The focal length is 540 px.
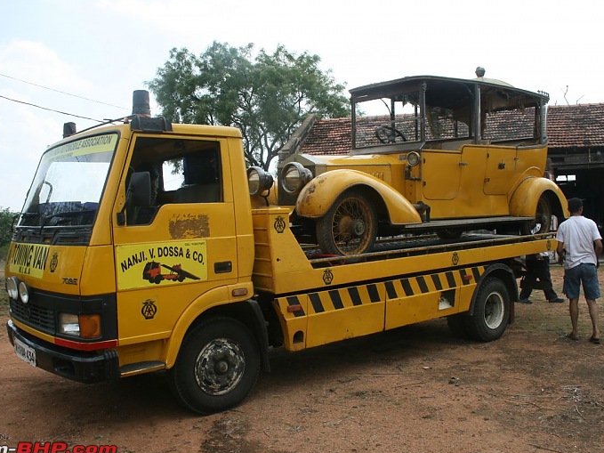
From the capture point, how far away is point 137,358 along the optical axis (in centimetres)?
413

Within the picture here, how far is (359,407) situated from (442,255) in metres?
2.36

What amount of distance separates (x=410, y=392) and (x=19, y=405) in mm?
3507

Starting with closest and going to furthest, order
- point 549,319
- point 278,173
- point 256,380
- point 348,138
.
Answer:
1. point 256,380
2. point 278,173
3. point 549,319
4. point 348,138

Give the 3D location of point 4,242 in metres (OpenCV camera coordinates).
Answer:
(-14.39, 0.77, 26.49)

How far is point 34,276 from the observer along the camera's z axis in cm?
427

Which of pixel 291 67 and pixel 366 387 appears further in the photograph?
pixel 291 67

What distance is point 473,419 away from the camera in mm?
4311

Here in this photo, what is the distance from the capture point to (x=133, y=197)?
3.95 metres

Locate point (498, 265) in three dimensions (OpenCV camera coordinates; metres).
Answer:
(2.57, 0.51, 7.10)

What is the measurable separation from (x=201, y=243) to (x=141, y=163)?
2.57 ft

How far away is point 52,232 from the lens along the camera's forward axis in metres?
4.17

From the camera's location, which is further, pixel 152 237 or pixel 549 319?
pixel 549 319

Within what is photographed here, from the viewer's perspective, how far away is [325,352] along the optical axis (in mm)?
6526

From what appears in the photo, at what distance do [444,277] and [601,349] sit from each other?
6.62 feet

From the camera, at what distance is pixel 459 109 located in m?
7.25

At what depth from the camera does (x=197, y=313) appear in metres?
4.31

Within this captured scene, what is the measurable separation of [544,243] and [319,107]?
61.9 feet

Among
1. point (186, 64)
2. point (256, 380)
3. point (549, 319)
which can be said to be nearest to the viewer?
point (256, 380)

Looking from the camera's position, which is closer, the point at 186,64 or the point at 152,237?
the point at 152,237

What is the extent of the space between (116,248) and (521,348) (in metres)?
4.96

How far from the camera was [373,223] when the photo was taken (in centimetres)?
578

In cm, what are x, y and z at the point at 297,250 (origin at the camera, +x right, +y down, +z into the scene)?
(-4, 22, 496)
